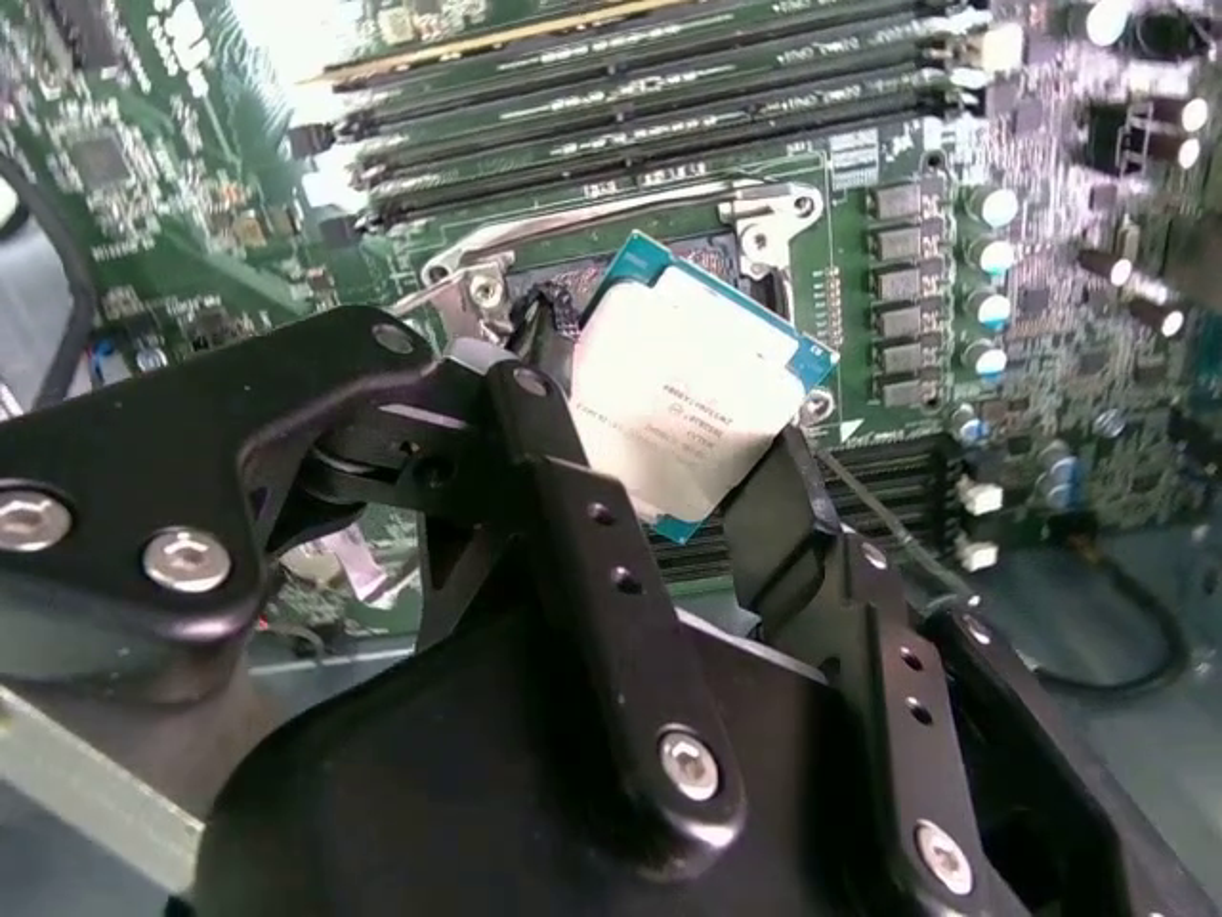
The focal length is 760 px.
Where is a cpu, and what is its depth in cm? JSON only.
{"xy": [692, 405], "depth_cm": 14.2}
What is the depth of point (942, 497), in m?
0.219
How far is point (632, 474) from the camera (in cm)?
15.1
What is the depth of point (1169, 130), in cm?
16.9
